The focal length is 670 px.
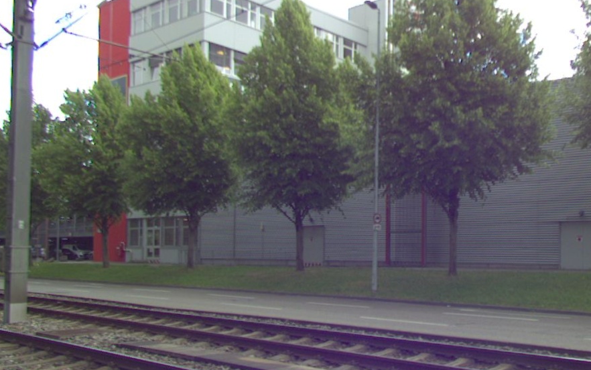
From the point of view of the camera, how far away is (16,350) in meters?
10.8

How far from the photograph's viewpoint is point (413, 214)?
36625 mm

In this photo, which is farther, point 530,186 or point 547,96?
point 530,186

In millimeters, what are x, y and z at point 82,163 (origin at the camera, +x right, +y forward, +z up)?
(-13152, 44907, 1231)

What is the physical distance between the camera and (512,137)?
26.0 metres

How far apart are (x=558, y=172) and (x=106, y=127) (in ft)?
97.9

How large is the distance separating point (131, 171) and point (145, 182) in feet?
3.25

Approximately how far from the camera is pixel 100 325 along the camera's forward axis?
44.4ft

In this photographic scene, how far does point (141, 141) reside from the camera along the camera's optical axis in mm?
39403

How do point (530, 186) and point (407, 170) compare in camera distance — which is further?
point (530, 186)

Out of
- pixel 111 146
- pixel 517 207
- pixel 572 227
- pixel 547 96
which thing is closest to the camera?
pixel 547 96

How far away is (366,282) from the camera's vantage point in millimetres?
27988

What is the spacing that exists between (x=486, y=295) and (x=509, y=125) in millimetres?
7354

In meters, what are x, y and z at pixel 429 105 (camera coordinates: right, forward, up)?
(5.12, 25.14, 2.94)

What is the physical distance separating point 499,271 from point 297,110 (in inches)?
481

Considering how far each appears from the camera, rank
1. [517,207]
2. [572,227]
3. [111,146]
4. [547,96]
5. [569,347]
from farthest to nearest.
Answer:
[111,146] → [517,207] → [572,227] → [547,96] → [569,347]

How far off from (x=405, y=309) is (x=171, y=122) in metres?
21.6

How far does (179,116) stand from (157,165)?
9.12 feet

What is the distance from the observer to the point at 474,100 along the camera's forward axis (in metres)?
25.0

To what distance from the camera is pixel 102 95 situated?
47222 millimetres

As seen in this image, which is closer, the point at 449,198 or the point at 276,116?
the point at 449,198

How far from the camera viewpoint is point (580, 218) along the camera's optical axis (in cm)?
2958

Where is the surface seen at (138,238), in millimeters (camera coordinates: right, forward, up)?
(-12638, 57470, -4329)
